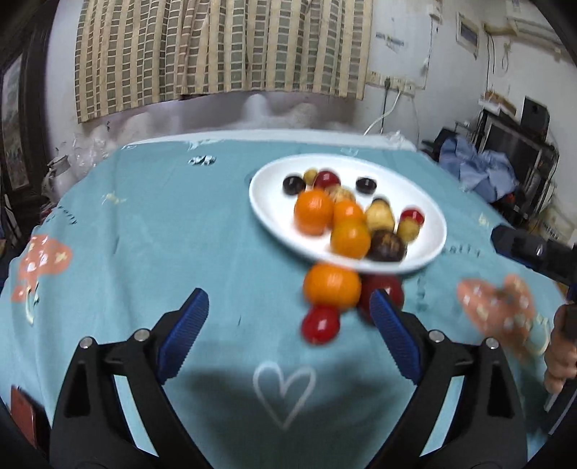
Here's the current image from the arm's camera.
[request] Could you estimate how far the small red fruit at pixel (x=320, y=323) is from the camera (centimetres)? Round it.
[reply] About 14 cm
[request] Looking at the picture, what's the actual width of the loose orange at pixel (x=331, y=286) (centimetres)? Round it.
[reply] About 3 cm
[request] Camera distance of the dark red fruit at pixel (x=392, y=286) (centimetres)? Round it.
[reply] About 15 cm
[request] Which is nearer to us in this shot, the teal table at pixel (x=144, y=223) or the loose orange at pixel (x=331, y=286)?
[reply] The loose orange
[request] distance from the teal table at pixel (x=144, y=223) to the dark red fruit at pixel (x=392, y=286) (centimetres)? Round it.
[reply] About 28 cm
